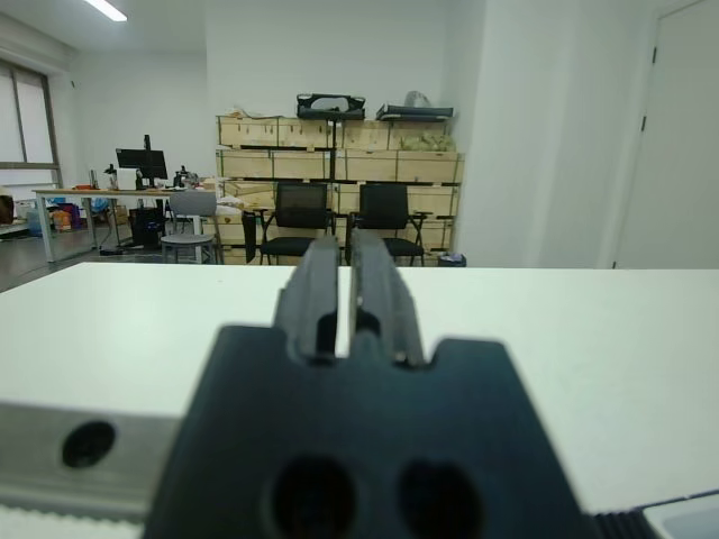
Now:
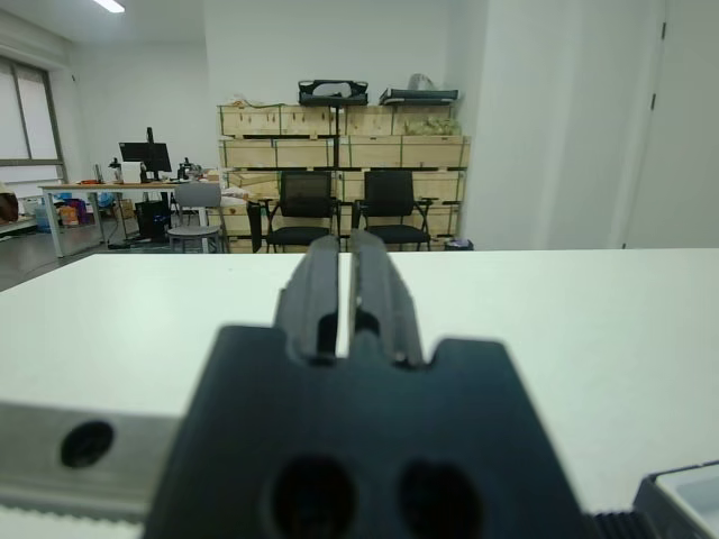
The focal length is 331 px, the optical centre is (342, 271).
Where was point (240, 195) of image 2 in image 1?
[236, 205]
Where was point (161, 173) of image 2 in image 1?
[157, 180]
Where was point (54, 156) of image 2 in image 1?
[50, 160]
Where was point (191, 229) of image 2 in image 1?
[185, 237]
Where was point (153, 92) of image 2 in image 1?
[152, 100]
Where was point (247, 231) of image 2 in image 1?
[242, 241]
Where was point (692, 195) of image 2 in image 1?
[681, 216]
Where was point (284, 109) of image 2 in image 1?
[282, 121]
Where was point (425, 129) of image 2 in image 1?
[420, 145]
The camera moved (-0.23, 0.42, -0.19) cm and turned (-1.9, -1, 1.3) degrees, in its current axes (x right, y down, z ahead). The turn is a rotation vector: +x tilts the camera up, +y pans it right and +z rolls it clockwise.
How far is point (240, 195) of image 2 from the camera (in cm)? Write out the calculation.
Same point in image 1: (236, 205)
Lens distortion: small
Corrected for the turn = (236, 205) rotated by (1.9, 1, -1.3) degrees = (240, 196)
Disparity in y = 196 − 195 = 1 px, too small to triangulate
Depth by eye ≈ 275.5 cm
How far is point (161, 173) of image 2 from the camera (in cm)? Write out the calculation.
Same point in image 1: (157, 180)
Lens distortion: small
Corrected for the turn = (157, 180) rotated by (1.9, 1, -1.3) degrees = (161, 173)
Disparity in x = 161 − 161 = 0 px, too small to triangulate
Depth by eye ≈ 334.9 cm
